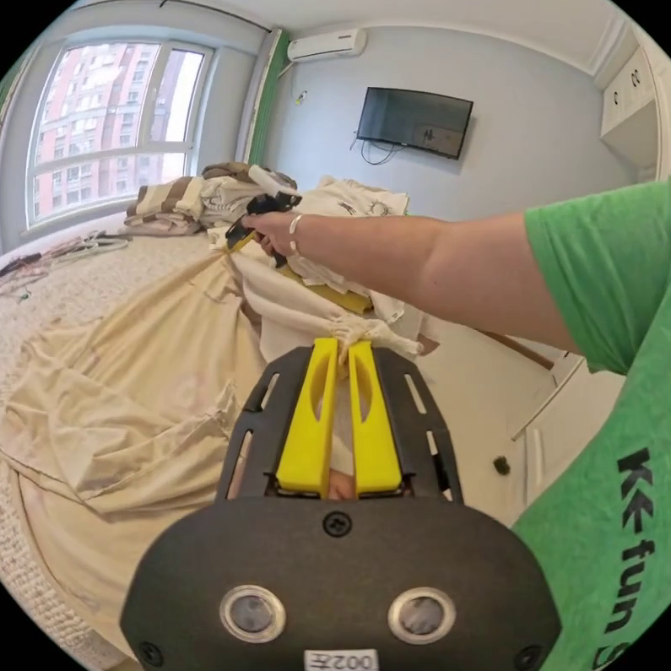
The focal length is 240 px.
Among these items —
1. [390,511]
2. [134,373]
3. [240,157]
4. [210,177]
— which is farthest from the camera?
[240,157]

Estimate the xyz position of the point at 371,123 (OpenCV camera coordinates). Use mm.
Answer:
(285, -1803, 1549)

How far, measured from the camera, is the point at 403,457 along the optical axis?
0.065 m

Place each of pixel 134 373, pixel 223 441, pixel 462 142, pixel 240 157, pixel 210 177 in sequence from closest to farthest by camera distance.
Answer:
1. pixel 223 441
2. pixel 134 373
3. pixel 210 177
4. pixel 462 142
5. pixel 240 157

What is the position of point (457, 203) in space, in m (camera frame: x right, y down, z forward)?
(0.971, -1.063, 1.600)

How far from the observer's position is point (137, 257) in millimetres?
611

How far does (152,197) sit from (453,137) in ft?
6.440

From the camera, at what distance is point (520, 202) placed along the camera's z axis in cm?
132.0

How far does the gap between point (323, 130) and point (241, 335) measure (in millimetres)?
2444

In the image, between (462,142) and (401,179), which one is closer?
(462,142)

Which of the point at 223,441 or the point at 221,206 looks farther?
the point at 221,206

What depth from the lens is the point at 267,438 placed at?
0.071 metres

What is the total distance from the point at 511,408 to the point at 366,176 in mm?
2209

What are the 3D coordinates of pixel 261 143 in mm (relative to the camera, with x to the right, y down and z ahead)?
(-837, -2103, 2060)

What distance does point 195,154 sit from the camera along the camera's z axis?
1.809 m

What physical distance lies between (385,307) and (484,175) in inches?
70.15

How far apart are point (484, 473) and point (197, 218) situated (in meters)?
1.714

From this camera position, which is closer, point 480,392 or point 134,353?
point 134,353

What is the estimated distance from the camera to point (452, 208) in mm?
1637

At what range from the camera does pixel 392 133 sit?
151.7 cm

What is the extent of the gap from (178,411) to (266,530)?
293mm

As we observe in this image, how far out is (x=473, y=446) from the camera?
102.4 centimetres

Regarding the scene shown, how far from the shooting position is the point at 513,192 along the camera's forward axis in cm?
131.0
